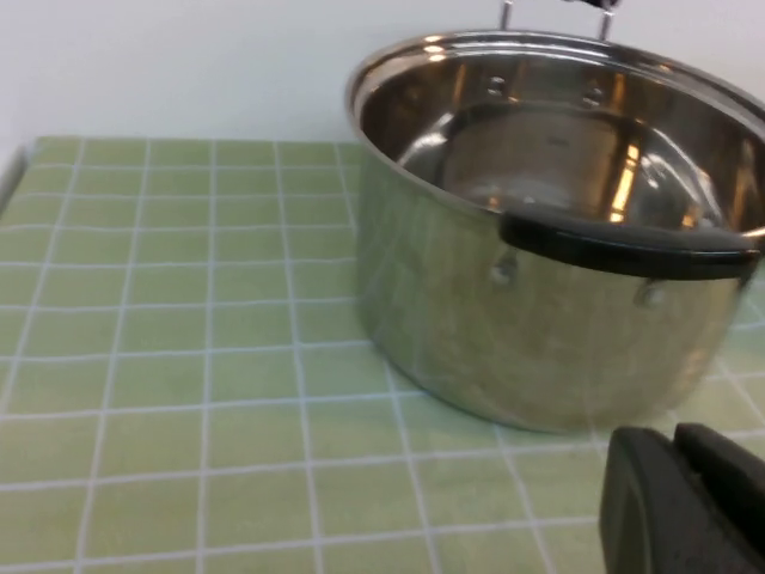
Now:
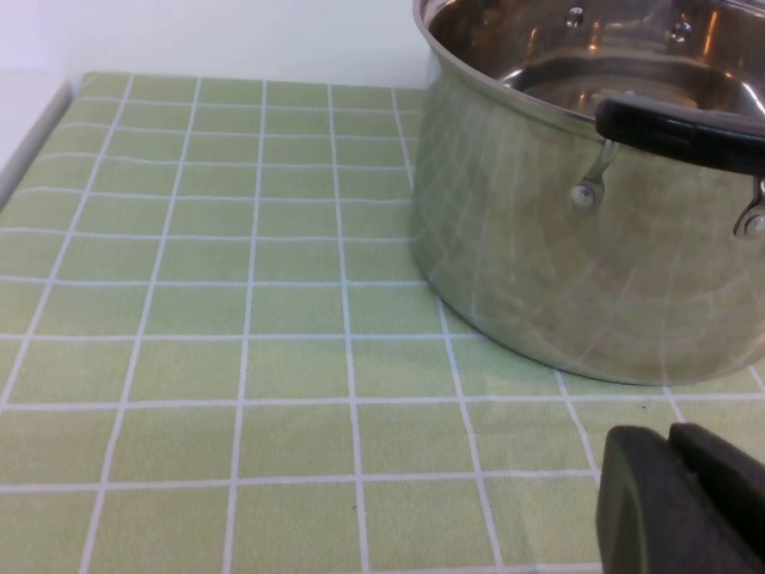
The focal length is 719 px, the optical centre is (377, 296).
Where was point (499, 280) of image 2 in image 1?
[436, 344]
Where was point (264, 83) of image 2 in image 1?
[213, 142]
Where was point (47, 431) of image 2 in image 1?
[21, 512]
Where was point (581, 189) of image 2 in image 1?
[498, 270]
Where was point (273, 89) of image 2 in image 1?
[221, 148]
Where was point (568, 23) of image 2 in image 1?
[490, 91]
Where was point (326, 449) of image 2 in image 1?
[285, 512]
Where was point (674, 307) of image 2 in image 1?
[591, 366]
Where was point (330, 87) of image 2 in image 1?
[276, 145]
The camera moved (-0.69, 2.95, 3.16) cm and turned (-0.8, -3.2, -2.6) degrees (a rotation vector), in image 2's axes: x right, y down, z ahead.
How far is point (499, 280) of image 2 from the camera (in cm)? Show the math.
Same point in image 1: (436, 344)
Lens distortion: small
Without the rotation = (436, 344) rotated by (0.8, 3.2, 2.6) degrees = (475, 338)
Shift in y = 338 − 280 = 58 px
Pixels from centre = 338 − 296 = 42 px
Depth = (focal length × move down − pixels from centre × move ahead) ÷ shift = (719 × 2.95 − 42 × 3.16) ÷ 58 = (2121.05 − 132.72) ÷ 58 = 1988.33 ÷ 58 = 34.3 cm
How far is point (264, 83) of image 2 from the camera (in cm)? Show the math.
Same point in image 1: (213, 142)
Lens distortion: small
Without the rotation = (213, 142) rotated by (0.8, 3.2, 2.6) degrees = (262, 127)
Shift in y = 127 − 83 = 44 px
Pixels from centre = 127 − 296 = -169 px
Depth = (focal length × move down − pixels from centre × move ahead) ÷ shift = (719 × 2.95 − (-169) × 3.16) ÷ 44 = (2121.05 − (-534.04)) ÷ 44 = 2655.09 ÷ 44 = 60.3 cm
